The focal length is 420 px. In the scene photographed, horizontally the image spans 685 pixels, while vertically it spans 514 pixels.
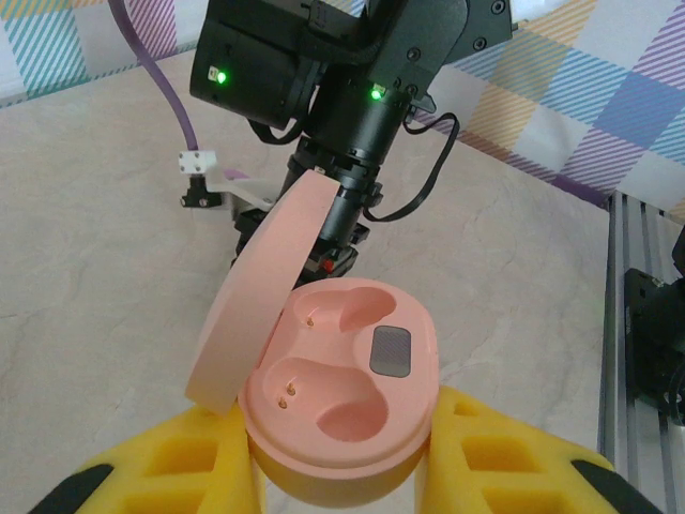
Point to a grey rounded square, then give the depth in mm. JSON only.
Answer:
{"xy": [393, 349], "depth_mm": 91}

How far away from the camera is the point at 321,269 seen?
265 millimetres

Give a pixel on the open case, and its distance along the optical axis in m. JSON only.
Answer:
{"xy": [345, 411], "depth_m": 0.083}

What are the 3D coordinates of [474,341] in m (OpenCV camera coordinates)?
(0.132, 0.079, 0.400)

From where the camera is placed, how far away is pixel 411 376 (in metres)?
0.08

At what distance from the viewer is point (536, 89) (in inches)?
25.91

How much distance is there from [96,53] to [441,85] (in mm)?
534

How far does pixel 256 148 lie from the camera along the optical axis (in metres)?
0.54

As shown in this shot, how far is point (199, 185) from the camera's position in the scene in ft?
0.96

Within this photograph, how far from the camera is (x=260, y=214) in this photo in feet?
0.89

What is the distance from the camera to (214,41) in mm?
217

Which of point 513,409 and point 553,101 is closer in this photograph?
point 513,409

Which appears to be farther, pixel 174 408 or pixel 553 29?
pixel 553 29

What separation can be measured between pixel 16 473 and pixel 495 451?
0.30 metres

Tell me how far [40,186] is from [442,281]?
0.42m

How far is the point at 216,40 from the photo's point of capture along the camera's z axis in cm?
21.8

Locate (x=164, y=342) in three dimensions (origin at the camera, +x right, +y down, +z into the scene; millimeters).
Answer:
(-135, 66, 329)

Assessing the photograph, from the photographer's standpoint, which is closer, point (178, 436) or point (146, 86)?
point (178, 436)

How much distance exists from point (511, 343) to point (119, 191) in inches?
16.67
